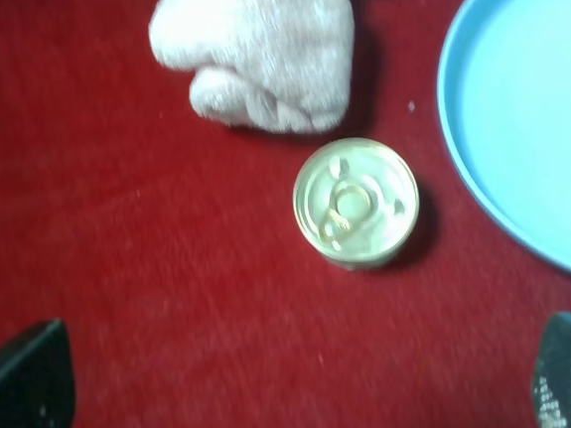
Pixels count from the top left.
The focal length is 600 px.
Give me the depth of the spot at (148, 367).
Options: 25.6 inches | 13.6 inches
13.6 inches
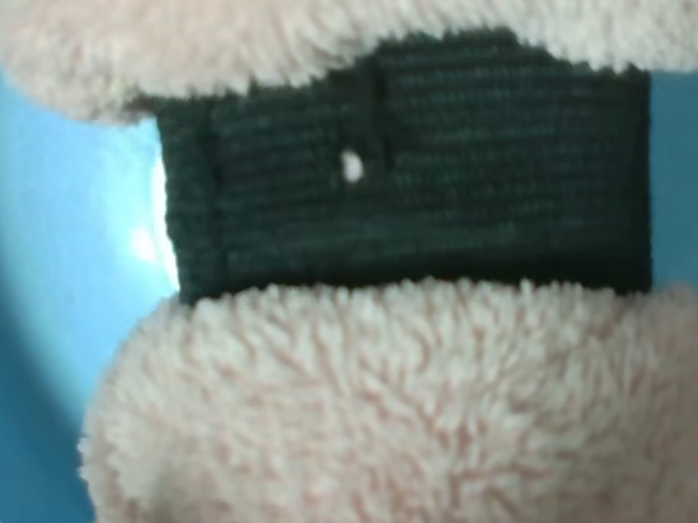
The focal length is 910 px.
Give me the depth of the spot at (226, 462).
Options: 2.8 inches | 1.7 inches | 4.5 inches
2.8 inches
